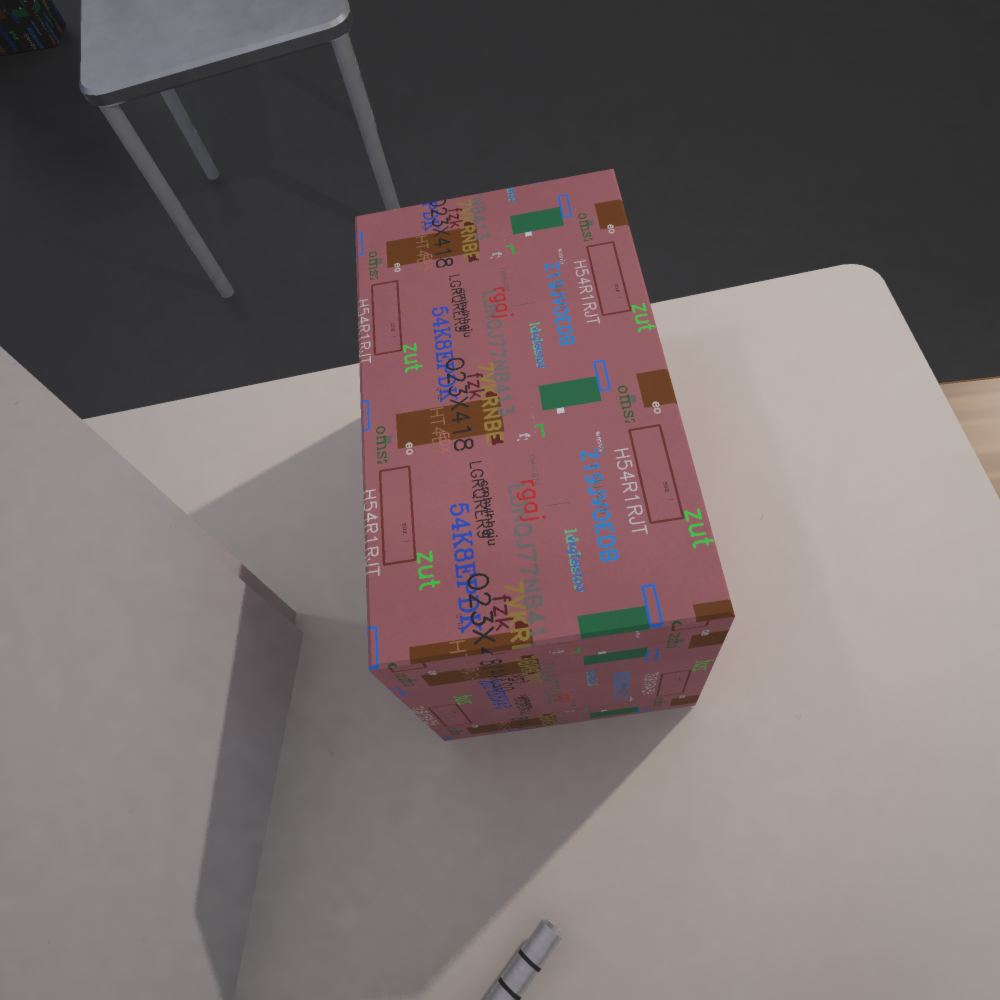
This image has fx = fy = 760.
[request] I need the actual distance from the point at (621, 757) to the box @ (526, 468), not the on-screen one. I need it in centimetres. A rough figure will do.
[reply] It's about 9 centimetres.
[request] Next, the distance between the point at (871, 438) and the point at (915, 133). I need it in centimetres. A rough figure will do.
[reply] The distance is about 165 centimetres.
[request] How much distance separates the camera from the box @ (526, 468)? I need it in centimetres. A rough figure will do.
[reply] Looks like 16 centimetres.
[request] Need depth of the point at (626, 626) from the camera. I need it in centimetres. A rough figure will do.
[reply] It's about 14 centimetres away.
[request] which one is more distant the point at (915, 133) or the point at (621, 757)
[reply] The point at (915, 133) is further away.
